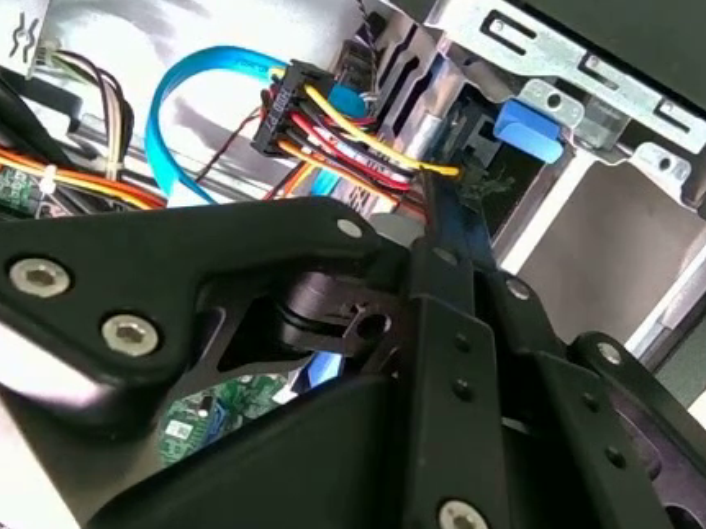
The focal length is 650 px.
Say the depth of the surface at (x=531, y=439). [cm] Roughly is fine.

9cm

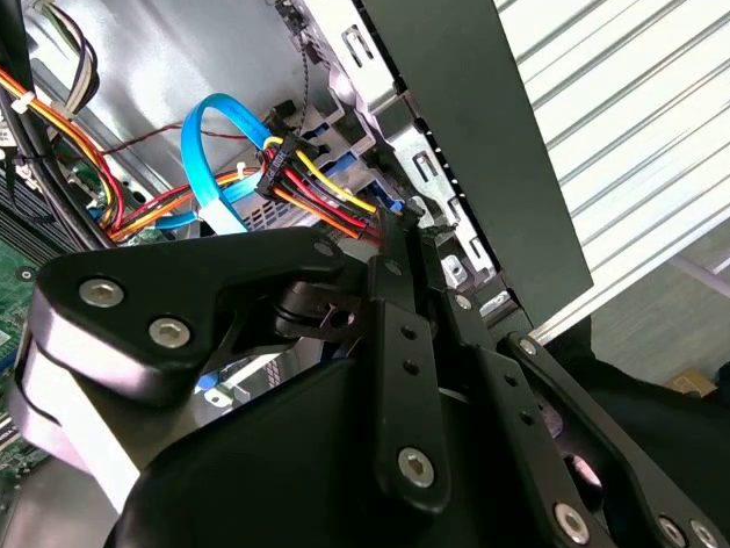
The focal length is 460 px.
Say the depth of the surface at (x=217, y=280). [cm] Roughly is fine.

9cm

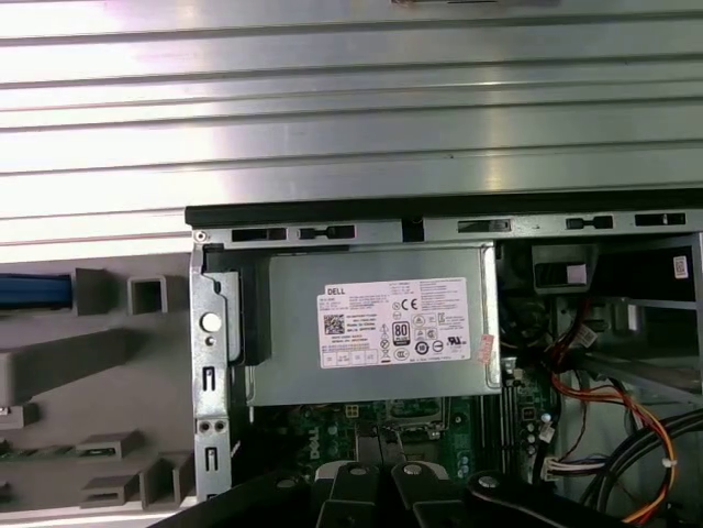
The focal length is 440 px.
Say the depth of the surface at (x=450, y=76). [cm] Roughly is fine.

39cm

